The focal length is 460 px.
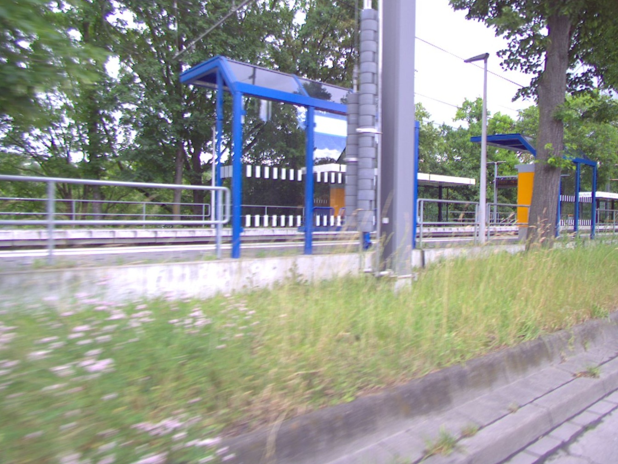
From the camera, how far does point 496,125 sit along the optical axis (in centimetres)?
4166

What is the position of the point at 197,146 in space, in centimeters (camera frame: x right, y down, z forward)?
(-489, -365, 2048)

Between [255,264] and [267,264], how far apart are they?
180 mm

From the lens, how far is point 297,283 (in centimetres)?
615

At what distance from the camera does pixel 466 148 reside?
4057 centimetres

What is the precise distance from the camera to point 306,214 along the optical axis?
677 cm

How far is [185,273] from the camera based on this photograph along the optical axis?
5.54 m

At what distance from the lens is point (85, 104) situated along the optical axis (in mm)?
17679

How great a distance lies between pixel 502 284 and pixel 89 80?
4.83 meters

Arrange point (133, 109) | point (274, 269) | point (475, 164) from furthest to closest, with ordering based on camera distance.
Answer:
point (475, 164)
point (133, 109)
point (274, 269)

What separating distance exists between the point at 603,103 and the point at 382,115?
6.01 meters

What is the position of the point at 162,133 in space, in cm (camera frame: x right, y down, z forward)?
(-534, -349, 1707)

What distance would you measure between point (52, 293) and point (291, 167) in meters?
3.33

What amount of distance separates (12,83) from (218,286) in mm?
3235

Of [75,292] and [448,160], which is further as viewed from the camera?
[448,160]

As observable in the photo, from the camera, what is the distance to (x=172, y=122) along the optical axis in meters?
17.2

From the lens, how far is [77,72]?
3.18 metres

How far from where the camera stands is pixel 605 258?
7710 mm

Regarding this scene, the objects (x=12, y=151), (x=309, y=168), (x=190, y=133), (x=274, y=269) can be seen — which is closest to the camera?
(x=274, y=269)

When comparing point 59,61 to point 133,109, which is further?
point 133,109

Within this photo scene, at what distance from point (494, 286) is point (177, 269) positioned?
4.02 meters

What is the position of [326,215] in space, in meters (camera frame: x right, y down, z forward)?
(0.29, -0.25, 7.07)

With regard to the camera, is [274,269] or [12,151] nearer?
[274,269]
